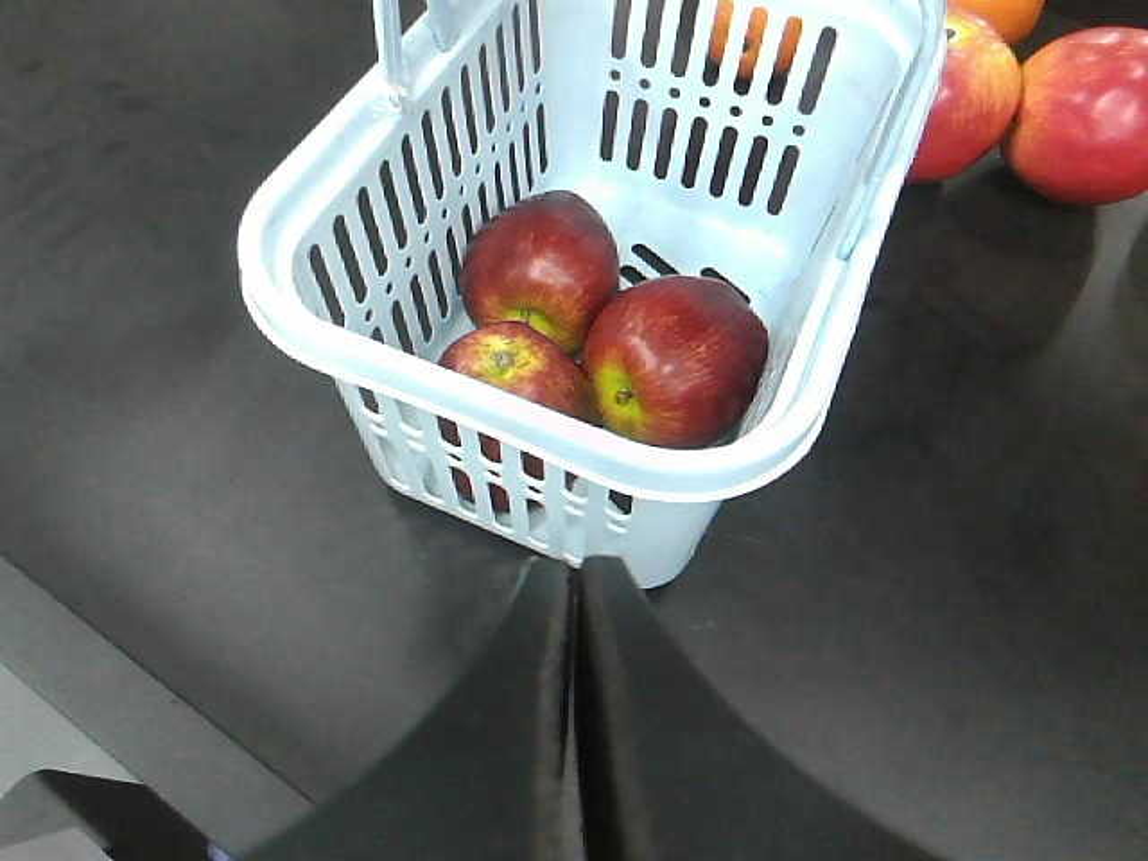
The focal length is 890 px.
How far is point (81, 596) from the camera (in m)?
0.37
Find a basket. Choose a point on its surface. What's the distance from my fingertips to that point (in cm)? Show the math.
Where the fingertips would meet: pixel (567, 629), depth ≈ 12.0 cm
Basket: pixel (307, 287), depth ≈ 29.9 cm
Forward = object depth - fingertip depth = 29.9 - 12.0 = 17.9 cm
Right of the fingertips ≈ -8.6 cm
Down from the fingertips ≈ -7.0 cm
Distance = √(forward² + right² + down²) = √(17.9² + (-8.6)² + (-7.0)²) = 21.1 cm
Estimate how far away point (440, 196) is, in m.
0.39
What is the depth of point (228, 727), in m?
0.34
